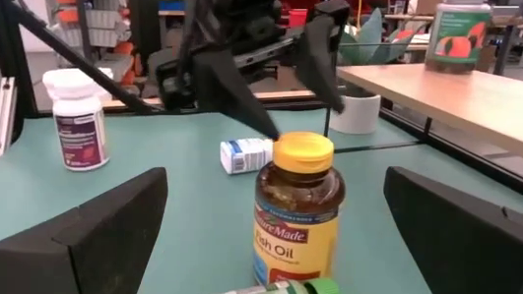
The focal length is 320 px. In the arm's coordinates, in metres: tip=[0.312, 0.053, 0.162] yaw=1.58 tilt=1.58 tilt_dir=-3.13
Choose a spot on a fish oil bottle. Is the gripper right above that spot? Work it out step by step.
Fish oil bottle: pixel (294, 206)
Where the gripper would land: below the image
Gap right in the image ≈ 0.024 m
Gap up in the image ≈ 0.099 m
Image right, in the arm's axes = (cos(yaw), sin(yaw)) = (cos(1.58), sin(1.58)) = (-0.009, 1.000)
Image up, in the arm's axes = (-sin(yaw), cos(yaw)) = (-1.000, -0.009)
Move = gap right × image right + gap up × image up = 0.024 × (-0.009, 1.000) + 0.099 × (-1.000, -0.009) = (-0.099, 0.023) m
Goal = tip + move = (0.312, 0.053) + (-0.099, 0.023) = (0.213, 0.076) m
Distance to move = √((-0.099)² + 0.023²) = 0.102 m
Lined up (within 0.02 m)? 0.102 ≥ 0.02, so no
